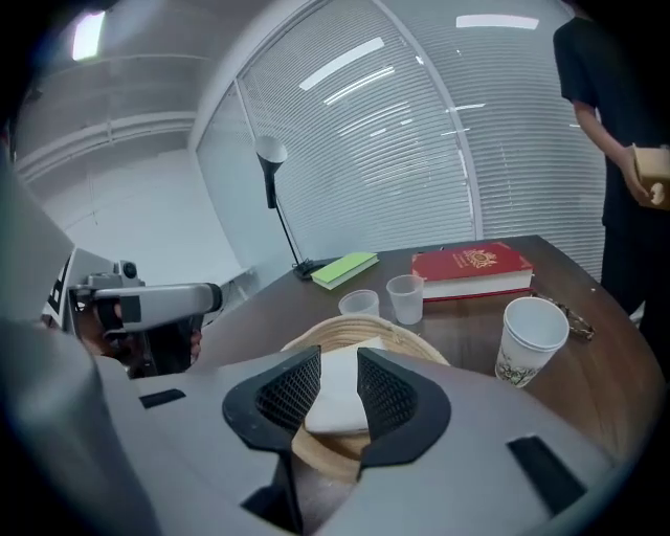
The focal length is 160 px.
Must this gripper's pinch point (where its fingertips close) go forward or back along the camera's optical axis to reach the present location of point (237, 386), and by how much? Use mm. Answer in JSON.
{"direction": "back", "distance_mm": 56}

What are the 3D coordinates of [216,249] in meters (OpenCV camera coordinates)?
(-1.365, -0.226, 1.538)

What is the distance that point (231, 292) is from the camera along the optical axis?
160.3 cm

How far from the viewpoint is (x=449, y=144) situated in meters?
0.450

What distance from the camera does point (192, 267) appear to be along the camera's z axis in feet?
4.398

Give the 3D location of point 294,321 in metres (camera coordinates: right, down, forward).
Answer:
(-0.113, 0.141, 0.408)

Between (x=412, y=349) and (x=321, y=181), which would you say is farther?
(x=321, y=181)

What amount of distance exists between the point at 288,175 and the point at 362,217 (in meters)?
0.539

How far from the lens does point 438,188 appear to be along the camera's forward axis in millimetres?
554

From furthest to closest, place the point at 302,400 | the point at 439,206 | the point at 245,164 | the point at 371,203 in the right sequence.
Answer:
the point at 245,164 > the point at 371,203 > the point at 439,206 > the point at 302,400

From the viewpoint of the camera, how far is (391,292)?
0.881 feet

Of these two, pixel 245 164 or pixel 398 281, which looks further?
pixel 245 164

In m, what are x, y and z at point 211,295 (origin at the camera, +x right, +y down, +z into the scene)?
(-0.093, 0.020, 0.100)

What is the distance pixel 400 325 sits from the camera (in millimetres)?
284

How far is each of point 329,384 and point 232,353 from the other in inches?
13.69

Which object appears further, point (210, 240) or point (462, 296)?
point (210, 240)

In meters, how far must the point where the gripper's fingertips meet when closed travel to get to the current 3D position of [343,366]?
0.070

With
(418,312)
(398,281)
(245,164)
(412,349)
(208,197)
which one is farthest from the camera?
(208,197)

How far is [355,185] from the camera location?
2.366ft

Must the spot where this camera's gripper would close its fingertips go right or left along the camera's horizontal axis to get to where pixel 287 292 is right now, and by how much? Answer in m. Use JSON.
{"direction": "left", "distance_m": 0.192}

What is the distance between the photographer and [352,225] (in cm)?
83.0

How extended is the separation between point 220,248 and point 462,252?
2070 mm

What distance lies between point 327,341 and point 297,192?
2.991ft

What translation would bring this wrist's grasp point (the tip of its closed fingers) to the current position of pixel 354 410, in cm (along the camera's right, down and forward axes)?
(2.3, 7.6, 0.9)

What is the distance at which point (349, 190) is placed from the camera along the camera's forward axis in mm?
746

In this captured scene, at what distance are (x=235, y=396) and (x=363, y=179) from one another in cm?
81.9

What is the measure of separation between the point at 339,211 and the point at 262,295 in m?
0.581
